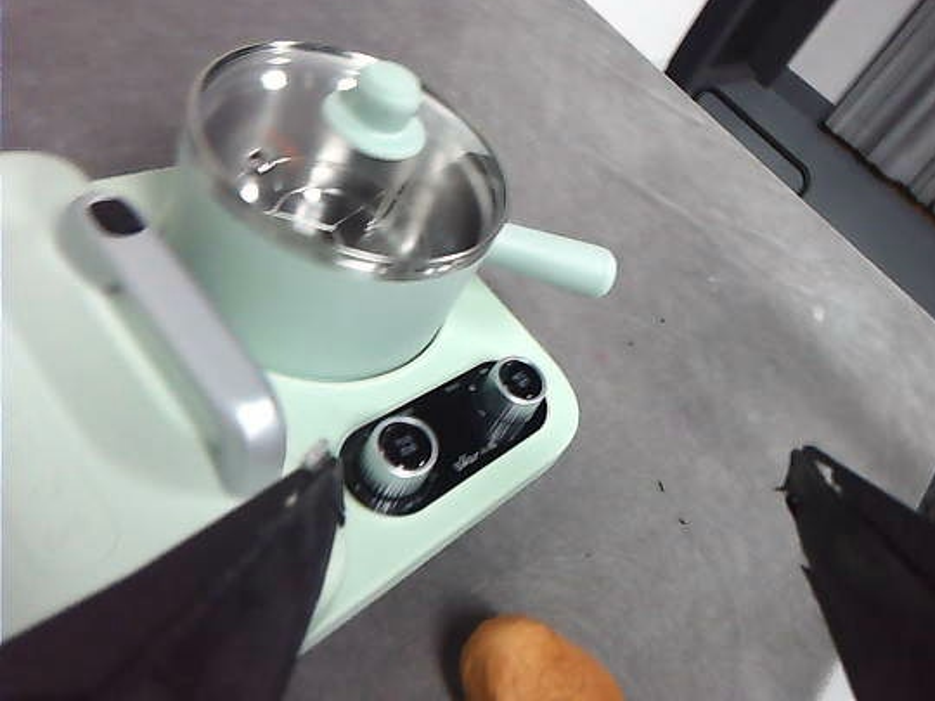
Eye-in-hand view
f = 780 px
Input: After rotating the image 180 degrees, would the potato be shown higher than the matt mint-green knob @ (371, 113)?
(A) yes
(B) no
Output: A
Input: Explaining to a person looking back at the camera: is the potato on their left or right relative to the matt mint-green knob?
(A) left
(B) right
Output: A
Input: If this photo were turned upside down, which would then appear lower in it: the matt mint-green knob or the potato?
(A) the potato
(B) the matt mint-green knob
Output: B
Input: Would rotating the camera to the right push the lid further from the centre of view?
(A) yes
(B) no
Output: A
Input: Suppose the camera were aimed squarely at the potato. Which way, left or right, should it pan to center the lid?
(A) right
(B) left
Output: B
